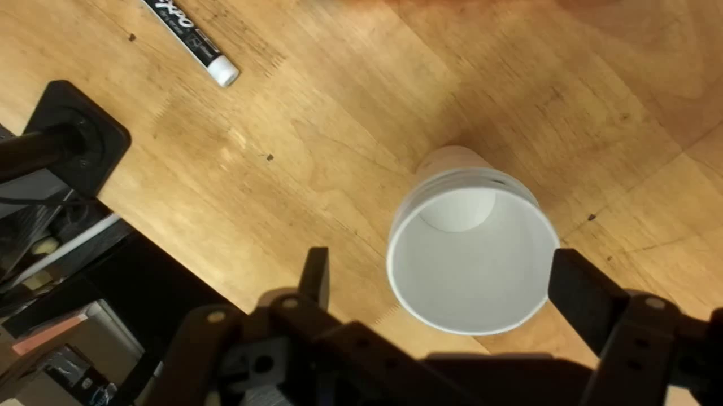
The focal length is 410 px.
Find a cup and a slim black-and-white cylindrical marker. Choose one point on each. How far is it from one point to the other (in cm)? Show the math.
Cup: at (473, 235), depth ≈ 31.3 cm
Slim black-and-white cylindrical marker: at (192, 37), depth ≈ 30.3 cm
Gap in the image plane ≈ 25.4 cm
Depth gap = 31.3 - 30.3 = 1.0 cm
Distance = √(gap in the image plane² + depth gap²) = √(25.4² + 1.0²) = 25.4 cm
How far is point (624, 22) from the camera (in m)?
0.280
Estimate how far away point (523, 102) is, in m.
0.309
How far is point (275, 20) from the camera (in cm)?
30.7
